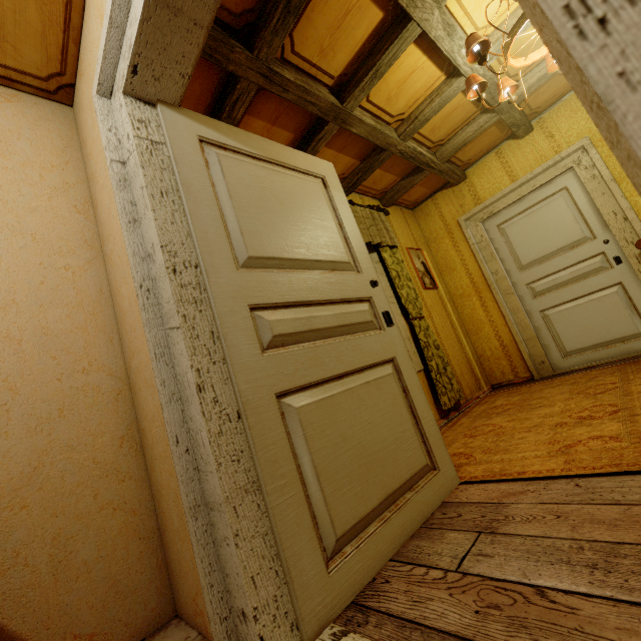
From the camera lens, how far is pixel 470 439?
2473 millimetres

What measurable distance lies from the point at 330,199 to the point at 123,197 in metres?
1.14

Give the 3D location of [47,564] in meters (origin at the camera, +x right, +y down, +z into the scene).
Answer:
(-1.07, 0.96, 1.26)

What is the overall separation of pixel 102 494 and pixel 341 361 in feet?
4.04

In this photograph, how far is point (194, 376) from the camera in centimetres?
107

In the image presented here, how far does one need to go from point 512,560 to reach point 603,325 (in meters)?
3.65

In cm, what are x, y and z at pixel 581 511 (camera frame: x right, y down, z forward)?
(97, 71, 119)

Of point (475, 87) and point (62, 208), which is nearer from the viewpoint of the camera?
point (62, 208)

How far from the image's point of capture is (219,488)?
0.99m

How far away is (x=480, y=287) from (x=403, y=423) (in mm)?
3474

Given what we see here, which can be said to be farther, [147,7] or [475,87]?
[475,87]

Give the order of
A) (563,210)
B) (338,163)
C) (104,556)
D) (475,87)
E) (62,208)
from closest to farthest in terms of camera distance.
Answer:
(104,556) → (62,208) → (475,87) → (338,163) → (563,210)

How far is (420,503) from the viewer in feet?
4.83

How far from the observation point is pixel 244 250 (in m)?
1.38

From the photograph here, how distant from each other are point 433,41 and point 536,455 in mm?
2848

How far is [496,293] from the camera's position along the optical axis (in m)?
4.24

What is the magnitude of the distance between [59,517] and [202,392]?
3.08 ft

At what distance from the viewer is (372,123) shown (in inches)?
114

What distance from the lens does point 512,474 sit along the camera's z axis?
5.39 ft

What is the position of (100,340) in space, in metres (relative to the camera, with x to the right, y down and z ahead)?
(-1.14, 0.10, 1.67)

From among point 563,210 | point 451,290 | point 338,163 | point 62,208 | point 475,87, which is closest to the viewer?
point 62,208

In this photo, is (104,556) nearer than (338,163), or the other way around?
(104,556)

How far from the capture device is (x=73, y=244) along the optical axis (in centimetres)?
176
